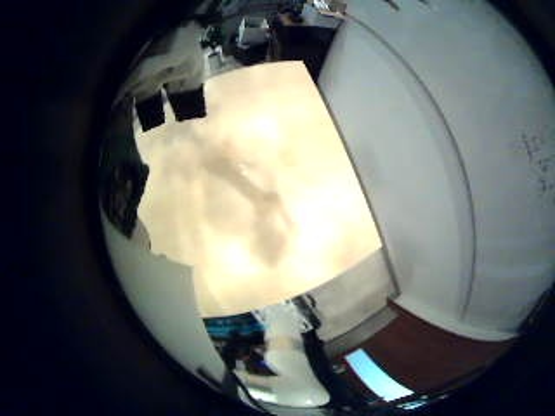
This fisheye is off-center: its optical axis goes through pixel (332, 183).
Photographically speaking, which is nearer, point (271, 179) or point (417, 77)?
point (271, 179)

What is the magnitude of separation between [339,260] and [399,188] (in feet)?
2.125

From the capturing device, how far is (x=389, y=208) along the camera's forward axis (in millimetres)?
929

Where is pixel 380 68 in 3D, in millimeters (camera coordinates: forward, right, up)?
(566, 275, 664)

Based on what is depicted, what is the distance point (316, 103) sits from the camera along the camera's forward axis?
15.09 inches

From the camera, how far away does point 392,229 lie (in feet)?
3.140

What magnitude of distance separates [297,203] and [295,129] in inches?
8.13

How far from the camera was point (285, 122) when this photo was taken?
33.7cm

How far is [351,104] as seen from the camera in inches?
35.99

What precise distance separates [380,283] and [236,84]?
1774 mm

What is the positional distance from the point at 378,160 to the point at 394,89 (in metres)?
0.466

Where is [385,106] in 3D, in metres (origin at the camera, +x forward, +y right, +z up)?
(0.662, 0.309, 0.449)

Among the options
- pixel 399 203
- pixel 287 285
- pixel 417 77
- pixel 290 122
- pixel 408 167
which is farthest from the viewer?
pixel 399 203

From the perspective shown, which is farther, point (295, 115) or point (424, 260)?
point (424, 260)

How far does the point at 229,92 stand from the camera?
0.289 m

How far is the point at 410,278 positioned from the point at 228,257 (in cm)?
133.9

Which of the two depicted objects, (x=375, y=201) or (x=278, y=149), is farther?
(x=375, y=201)

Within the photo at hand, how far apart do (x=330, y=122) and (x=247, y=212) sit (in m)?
0.346

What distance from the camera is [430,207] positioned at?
612mm

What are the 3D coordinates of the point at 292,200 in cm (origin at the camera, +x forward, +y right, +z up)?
(30.8, -10.0, -4.2)

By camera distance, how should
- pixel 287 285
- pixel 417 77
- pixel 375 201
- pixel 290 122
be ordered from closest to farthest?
pixel 287 285, pixel 290 122, pixel 417 77, pixel 375 201

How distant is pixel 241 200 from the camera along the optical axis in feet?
0.876

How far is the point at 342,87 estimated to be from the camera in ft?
3.026
